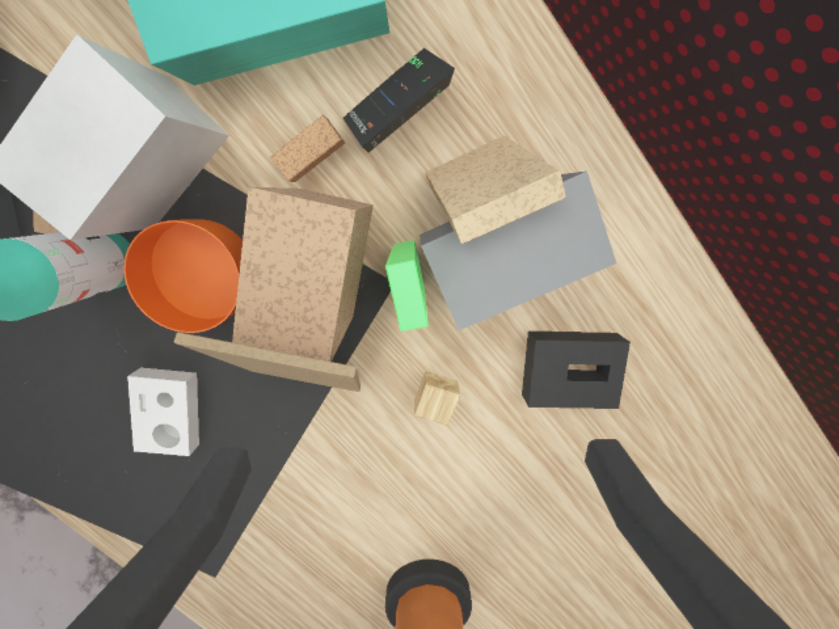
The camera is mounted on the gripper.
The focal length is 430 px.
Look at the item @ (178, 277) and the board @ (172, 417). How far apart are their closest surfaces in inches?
2.1

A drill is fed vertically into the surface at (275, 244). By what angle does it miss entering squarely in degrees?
0

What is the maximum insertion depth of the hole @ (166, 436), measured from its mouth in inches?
0.7

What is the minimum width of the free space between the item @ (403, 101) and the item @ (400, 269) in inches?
2.9

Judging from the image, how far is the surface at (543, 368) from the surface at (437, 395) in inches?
3.6

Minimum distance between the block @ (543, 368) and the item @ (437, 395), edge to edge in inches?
2.4

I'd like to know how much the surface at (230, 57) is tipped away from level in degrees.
90

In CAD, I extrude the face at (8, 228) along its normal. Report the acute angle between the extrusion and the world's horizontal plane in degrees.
0

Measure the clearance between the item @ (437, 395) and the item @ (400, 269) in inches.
2.9

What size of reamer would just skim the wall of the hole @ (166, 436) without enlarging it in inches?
1.0

